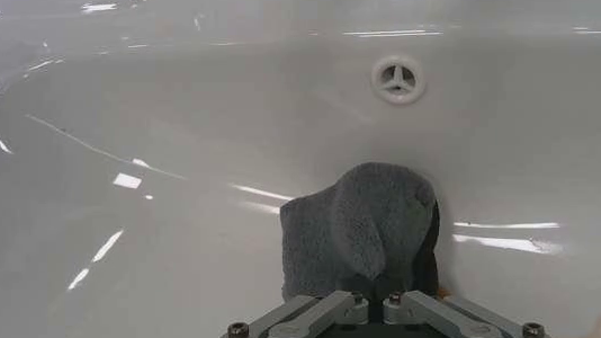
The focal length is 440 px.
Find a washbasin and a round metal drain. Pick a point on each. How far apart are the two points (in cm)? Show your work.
Washbasin: pixel (159, 122), depth ≈ 29.4 cm
Round metal drain: pixel (396, 77), depth ≈ 23.0 cm
Difference in the image plane ≈ 15.3 cm
Depth difference = 29.4 - 23.0 = 6.4 cm
Total distance = √(difference in the image plane² + depth difference²) = √(15.3² + 6.4²) = 16.6 cm
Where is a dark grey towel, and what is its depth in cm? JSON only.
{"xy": [361, 234], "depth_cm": 19.7}
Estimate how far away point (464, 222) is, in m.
0.266
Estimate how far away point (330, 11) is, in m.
0.243
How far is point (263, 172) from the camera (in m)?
0.291
